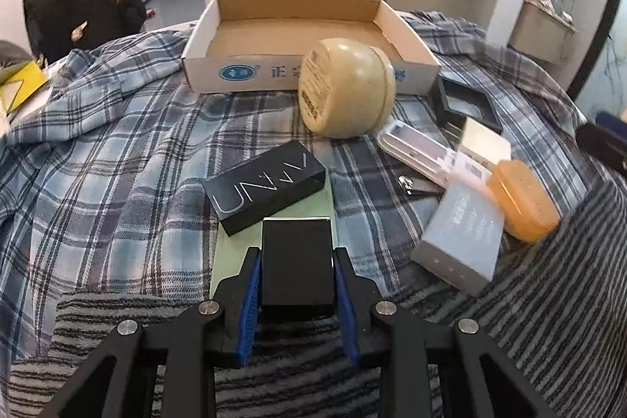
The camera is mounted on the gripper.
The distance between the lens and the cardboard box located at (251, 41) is 297 millimetres.
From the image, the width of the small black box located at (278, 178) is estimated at 35 millimetres.
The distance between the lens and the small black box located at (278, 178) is 159 millimetres.
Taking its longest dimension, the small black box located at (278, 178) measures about 67 millimetres.
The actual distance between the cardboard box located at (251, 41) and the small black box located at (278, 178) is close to 221 millimetres.
